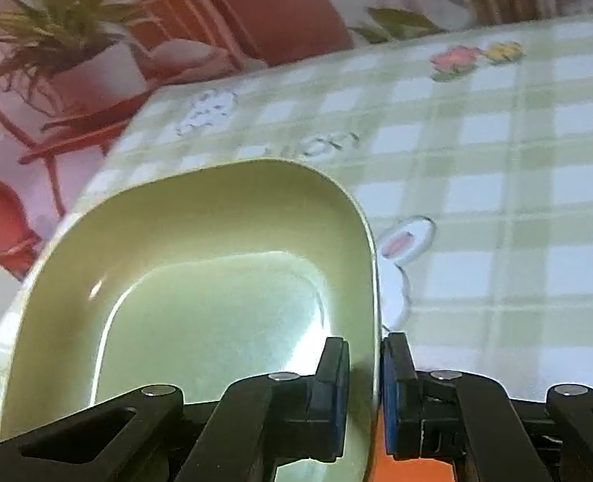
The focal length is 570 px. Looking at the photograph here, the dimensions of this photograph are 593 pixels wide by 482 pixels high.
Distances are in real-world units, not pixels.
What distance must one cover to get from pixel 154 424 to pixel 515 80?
15.68 inches

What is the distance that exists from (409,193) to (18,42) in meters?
0.580

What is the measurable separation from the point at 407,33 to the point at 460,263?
34.3 centimetres

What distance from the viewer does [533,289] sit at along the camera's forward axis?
0.280 m

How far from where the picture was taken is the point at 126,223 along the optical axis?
0.216 m

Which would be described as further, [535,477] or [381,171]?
[381,171]

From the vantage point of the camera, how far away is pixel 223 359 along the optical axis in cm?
18.4

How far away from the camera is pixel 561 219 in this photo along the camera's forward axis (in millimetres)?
299

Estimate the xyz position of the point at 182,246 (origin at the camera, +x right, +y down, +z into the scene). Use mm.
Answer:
(-42, 2, 213)

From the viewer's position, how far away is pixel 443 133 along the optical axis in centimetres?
39.6

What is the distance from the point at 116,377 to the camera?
196 millimetres

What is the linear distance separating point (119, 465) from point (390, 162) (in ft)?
1.166

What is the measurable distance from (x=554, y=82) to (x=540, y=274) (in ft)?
0.575

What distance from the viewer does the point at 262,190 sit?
0.640ft

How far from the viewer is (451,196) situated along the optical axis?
351 mm

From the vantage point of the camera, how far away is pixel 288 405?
97mm

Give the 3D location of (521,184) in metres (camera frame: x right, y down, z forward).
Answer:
(0.136, -0.034, 0.330)

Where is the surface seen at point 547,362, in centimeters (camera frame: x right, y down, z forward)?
(11.7, 5.9, 25.0)

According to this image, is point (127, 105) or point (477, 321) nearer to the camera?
point (477, 321)

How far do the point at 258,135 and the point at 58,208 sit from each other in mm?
546

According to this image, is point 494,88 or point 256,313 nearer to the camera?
point 256,313

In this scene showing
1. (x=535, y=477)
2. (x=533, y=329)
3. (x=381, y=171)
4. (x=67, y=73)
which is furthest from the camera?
(x=67, y=73)

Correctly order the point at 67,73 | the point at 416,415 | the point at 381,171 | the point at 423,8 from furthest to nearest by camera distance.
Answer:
the point at 67,73 > the point at 423,8 > the point at 381,171 > the point at 416,415
